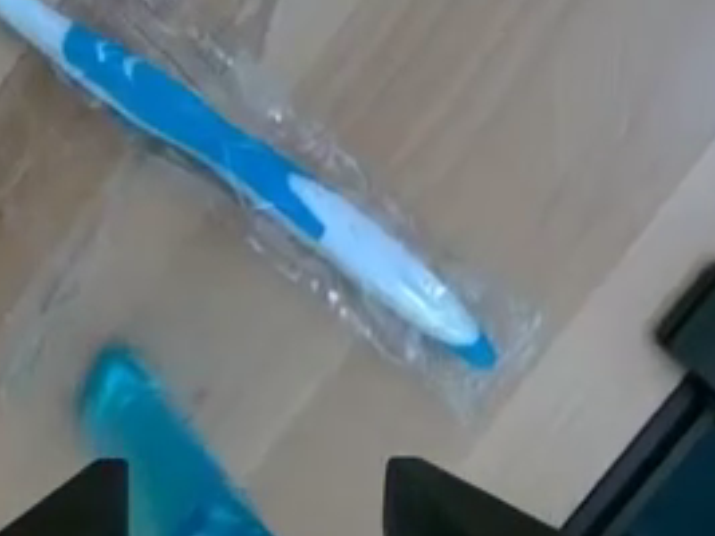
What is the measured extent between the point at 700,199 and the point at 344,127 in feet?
0.322

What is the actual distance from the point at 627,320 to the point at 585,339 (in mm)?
13

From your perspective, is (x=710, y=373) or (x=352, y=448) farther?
(x=710, y=373)

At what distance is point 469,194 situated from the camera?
0.649ft

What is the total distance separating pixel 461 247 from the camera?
20.1cm

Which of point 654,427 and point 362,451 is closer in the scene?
point 362,451

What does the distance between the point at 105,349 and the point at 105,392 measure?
0.010 meters

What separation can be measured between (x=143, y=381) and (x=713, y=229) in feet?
0.486

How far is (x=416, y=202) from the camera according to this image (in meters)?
0.192

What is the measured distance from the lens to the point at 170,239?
0.549 feet

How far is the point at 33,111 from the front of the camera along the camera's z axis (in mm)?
148

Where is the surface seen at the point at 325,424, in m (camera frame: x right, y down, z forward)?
(-0.008, 0.035, 0.197)

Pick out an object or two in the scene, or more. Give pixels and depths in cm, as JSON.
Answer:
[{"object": "wrapped blue toothbrush", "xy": [167, 113], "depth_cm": 15.2}]

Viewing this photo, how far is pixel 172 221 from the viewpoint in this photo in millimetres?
167

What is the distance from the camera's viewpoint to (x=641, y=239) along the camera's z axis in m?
0.225

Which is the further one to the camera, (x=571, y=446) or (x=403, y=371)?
(x=571, y=446)

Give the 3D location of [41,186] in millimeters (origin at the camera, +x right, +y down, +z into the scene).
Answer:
(-57, -15, 152)

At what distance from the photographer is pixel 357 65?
0.177 meters
